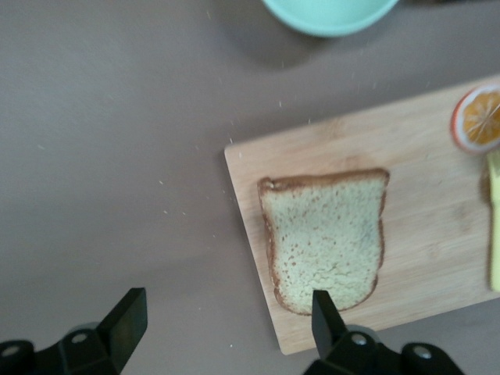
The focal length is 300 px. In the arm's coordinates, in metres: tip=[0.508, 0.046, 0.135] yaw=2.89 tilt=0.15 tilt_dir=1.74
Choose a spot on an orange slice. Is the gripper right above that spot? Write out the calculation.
Orange slice: pixel (476, 117)
Where the gripper would land: (230, 214)
Error right in the image: about 0.222 m
Error up in the image: about 0.091 m
Image right, in the arm's axes = (cos(yaw), sin(yaw)) = (cos(2.89), sin(2.89)) = (-0.969, 0.249)
Image up, in the arm's axes = (-sin(yaw), cos(yaw)) = (-0.249, -0.969)
Move = error right * image right + error up * image up = 0.222 * (-0.969, 0.249) + 0.091 * (-0.249, -0.969) = (-0.238, -0.033) m
New position = tip + move = (0.508, 0.046) + (-0.238, -0.033) = (0.270, 0.013) m
Distance to move = sqrt((-0.238)^2 + (-0.033)^2) = 0.240 m
Lined up (within 0.02 m)? 0.240 >= 0.02, so no
